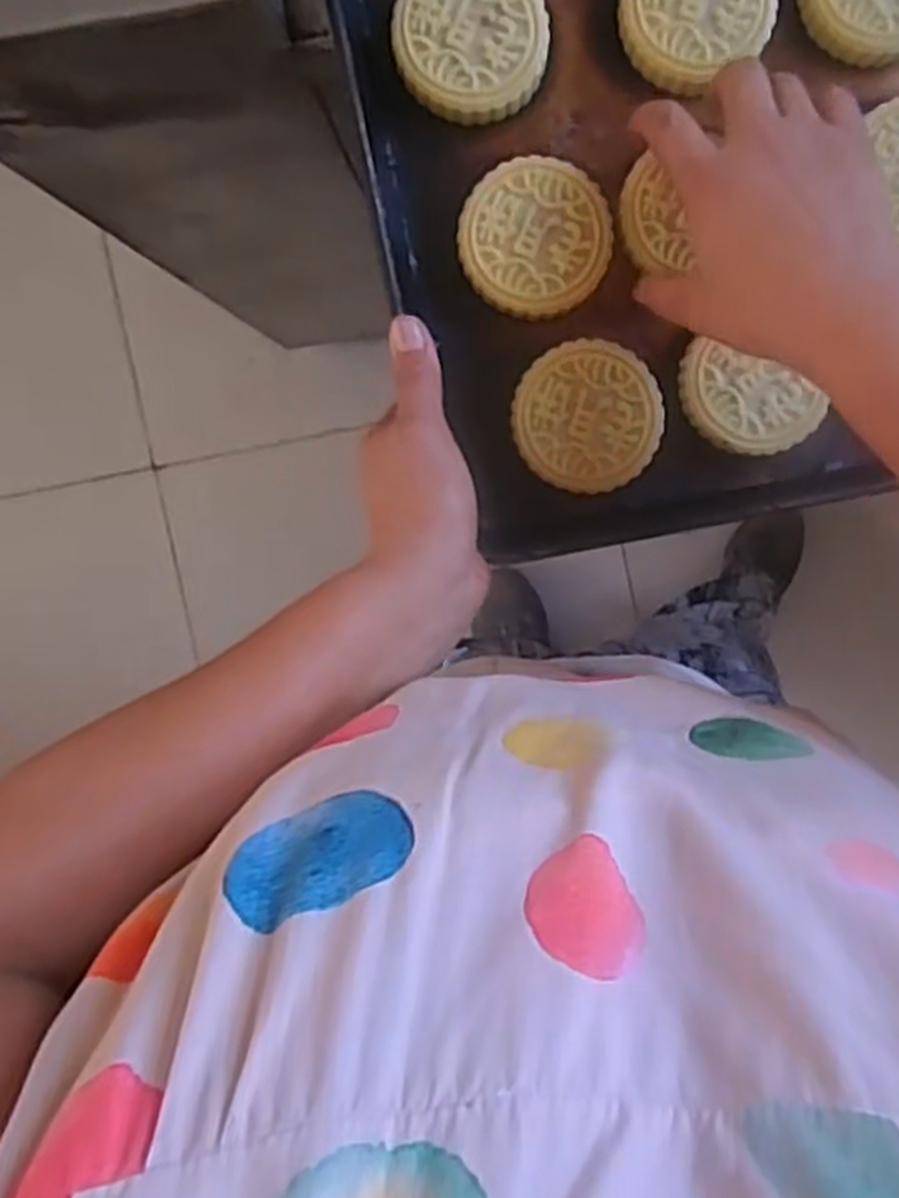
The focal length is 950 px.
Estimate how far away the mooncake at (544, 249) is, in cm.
44.1
